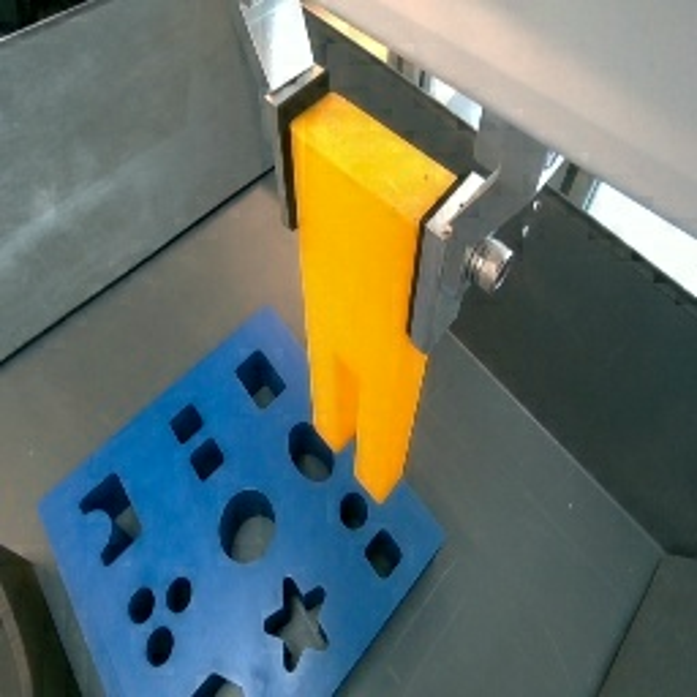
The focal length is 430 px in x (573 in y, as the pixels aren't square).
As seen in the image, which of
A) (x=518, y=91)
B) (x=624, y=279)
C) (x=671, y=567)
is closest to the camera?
(x=518, y=91)

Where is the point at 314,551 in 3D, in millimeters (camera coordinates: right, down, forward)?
(-20, 114, 317)

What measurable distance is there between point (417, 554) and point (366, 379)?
0.623 ft

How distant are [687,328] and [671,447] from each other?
80mm

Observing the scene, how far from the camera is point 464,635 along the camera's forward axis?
33.8cm

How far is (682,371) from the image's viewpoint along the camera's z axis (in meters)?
0.31

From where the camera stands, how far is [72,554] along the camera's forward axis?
0.31m

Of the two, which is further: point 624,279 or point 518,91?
point 624,279

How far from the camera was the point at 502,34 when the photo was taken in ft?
0.24

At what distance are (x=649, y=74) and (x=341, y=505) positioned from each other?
30.5 cm

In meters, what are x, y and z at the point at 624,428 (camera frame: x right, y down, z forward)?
(0.242, 0.052, 0.359)

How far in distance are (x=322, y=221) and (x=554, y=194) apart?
0.28 meters

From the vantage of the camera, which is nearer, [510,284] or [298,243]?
[510,284]

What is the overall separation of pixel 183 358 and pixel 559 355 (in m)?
0.37

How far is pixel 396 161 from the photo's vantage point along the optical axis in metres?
0.12

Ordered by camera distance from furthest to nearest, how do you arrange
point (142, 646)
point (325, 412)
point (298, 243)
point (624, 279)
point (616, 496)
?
point (298, 243), point (616, 496), point (624, 279), point (142, 646), point (325, 412)

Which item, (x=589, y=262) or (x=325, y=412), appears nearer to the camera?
(x=325, y=412)

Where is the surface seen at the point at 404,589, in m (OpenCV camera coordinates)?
(0.046, 0.131, 0.306)

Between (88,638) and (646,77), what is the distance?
0.36 metres

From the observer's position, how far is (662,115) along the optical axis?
6.2 cm

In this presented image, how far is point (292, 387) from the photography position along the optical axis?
0.38 m

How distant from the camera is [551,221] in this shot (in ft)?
1.15

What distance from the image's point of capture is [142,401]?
423 mm
